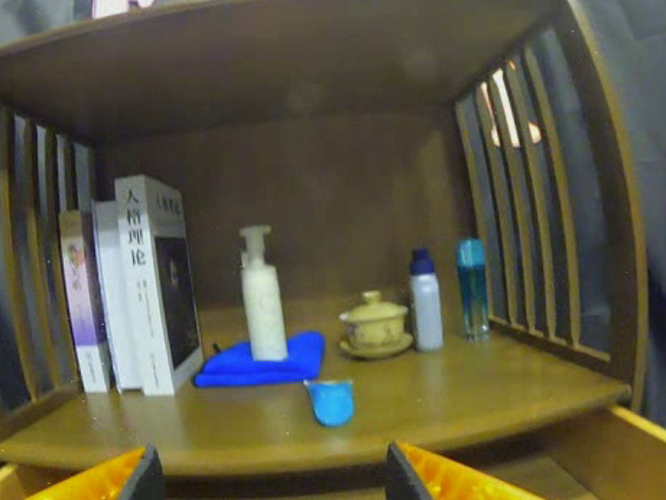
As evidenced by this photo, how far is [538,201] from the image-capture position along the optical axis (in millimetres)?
454

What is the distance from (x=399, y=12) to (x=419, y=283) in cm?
33.7

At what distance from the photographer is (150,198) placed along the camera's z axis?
476mm

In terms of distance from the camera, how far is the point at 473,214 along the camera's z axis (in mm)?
650

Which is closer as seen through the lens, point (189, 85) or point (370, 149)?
point (189, 85)

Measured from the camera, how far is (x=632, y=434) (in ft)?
0.91

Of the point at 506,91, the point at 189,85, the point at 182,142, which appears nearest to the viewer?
the point at 189,85

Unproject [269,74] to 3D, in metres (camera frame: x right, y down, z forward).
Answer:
(-0.061, -0.210, 0.459)

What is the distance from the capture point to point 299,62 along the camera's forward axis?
0.44 m

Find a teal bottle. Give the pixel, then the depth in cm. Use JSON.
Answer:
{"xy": [473, 286], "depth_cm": 57.2}

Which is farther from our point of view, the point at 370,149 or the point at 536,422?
the point at 370,149

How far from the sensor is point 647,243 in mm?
997

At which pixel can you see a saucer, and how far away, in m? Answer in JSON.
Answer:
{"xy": [377, 353], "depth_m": 0.531}

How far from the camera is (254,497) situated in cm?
39.1

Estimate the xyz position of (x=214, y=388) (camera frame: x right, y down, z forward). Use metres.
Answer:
(-0.124, 0.171, 0.479)

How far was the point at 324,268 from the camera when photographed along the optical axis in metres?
0.65

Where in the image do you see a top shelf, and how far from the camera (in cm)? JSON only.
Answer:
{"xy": [256, 55], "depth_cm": 40.5}

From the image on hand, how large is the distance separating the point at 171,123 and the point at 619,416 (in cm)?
61.4

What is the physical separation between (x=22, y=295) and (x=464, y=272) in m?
0.50

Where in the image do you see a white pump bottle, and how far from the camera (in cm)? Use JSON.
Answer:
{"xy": [262, 294], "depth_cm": 53.7}

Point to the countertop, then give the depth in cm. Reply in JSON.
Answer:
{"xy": [487, 392], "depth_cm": 37.9}

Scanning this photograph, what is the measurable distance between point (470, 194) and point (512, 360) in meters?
0.29

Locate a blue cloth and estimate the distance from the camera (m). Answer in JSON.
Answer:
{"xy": [249, 372], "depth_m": 0.488}
